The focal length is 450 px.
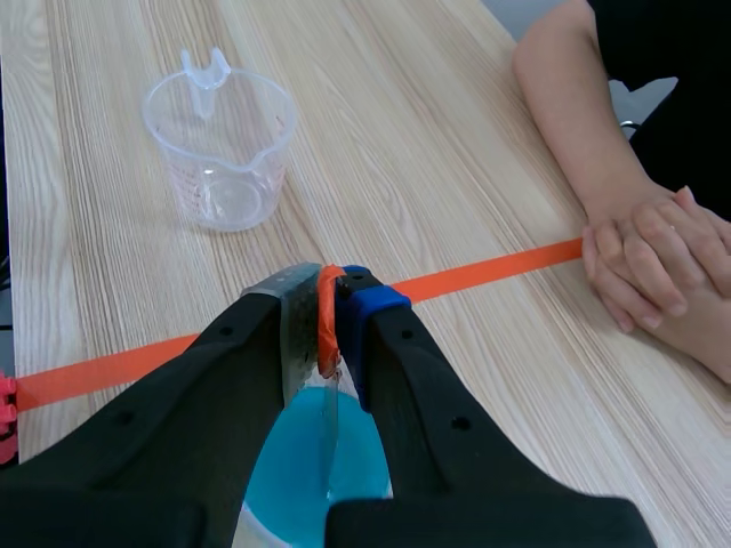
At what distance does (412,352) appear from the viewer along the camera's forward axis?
84 millimetres

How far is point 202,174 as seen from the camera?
269 millimetres

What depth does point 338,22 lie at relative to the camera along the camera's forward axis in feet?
1.769

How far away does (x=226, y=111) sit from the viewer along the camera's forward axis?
0.330 meters

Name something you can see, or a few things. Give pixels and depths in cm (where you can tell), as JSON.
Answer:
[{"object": "empty beaker", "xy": [221, 137]}, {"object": "blue liquid", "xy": [310, 478], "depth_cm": 23.6}, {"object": "sheet", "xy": [329, 401]}]

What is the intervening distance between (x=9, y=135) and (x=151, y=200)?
121 mm

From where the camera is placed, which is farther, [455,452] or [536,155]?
[536,155]

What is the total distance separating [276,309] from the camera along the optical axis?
3.97 inches

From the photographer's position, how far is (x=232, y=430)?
0.277 feet

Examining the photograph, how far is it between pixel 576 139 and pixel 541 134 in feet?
0.183

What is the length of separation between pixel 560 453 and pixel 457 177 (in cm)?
25.7

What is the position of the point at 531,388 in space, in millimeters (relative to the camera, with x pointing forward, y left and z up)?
(325, -116, -86)

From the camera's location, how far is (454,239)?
388mm

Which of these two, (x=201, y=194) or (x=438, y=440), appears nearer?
(x=438, y=440)

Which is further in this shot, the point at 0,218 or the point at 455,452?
the point at 0,218

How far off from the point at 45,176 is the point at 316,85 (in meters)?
0.260

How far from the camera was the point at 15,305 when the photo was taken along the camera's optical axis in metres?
0.272

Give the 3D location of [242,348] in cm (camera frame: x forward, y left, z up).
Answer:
(8.5, 2.5, -1.5)
